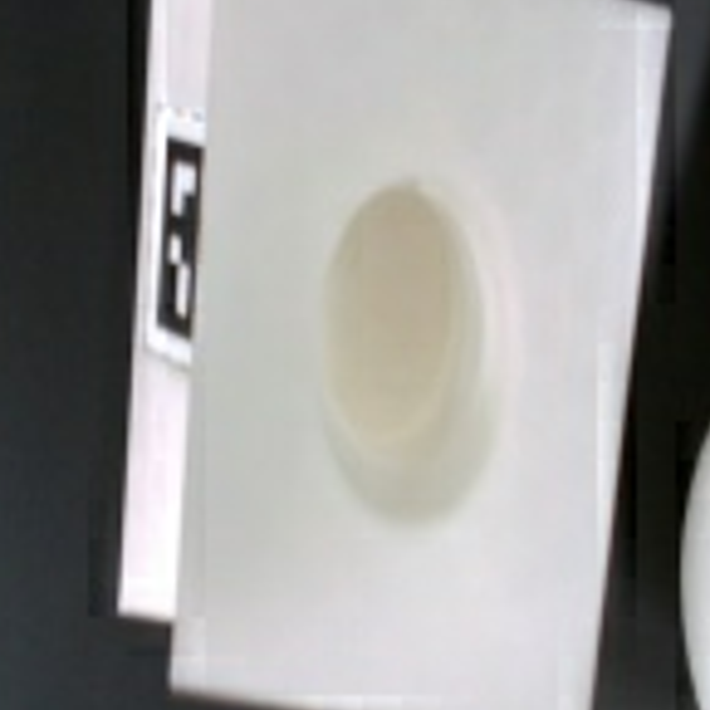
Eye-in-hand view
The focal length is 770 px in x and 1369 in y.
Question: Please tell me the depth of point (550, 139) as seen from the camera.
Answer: 9.7 centimeters

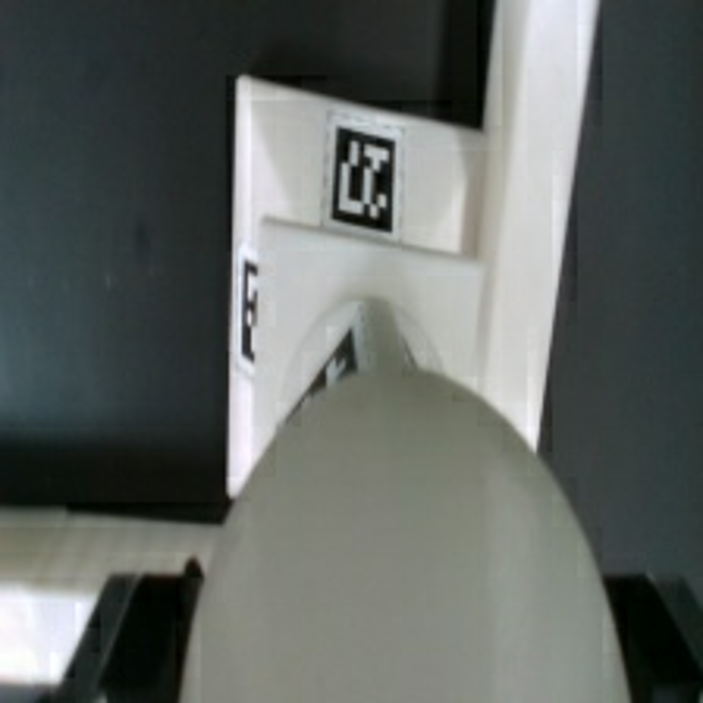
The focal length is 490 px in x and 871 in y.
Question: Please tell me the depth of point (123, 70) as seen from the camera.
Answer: 16.7 centimeters

